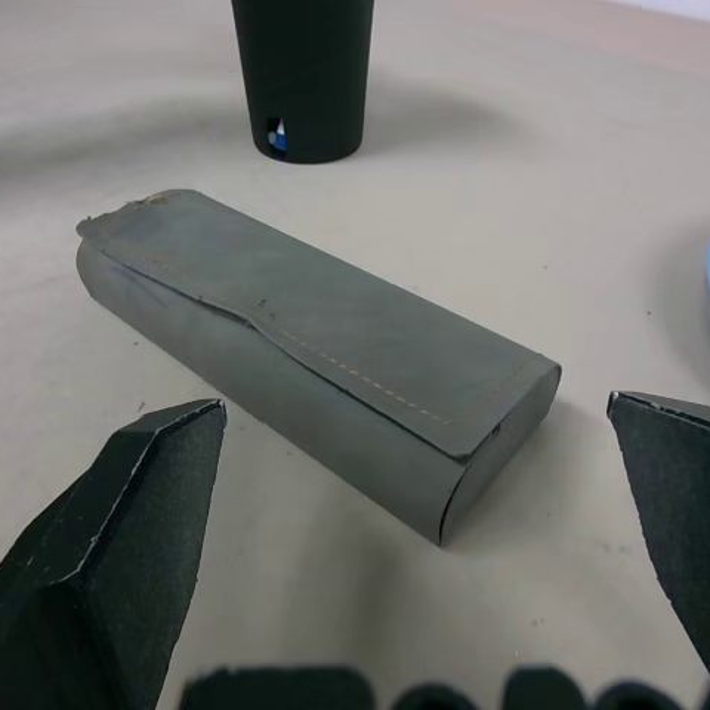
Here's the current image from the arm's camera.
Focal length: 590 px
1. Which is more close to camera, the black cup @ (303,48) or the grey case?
The grey case.
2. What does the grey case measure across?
0.053m.
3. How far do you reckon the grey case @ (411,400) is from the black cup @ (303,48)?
0.189m.
